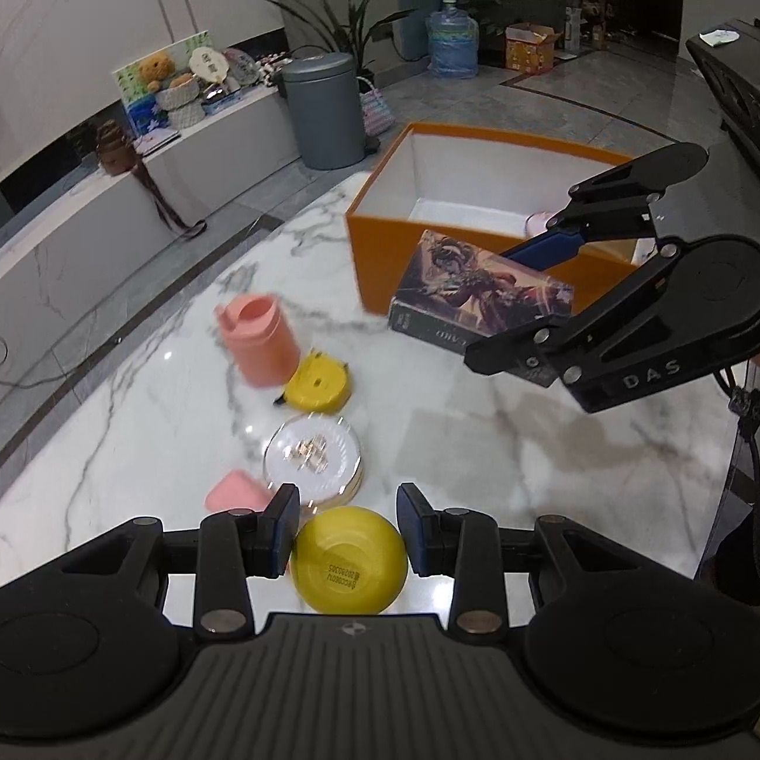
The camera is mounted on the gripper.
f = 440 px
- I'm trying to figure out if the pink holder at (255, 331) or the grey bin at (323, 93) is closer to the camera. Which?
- The closer one is the pink holder.
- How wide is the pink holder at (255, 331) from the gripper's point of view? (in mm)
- Somewhere near 53 millimeters.
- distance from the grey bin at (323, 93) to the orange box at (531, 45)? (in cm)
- Just about 158.1 centimeters.
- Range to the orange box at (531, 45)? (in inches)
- Close to 67.1 inches.
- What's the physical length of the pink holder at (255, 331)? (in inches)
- around 3.4 inches
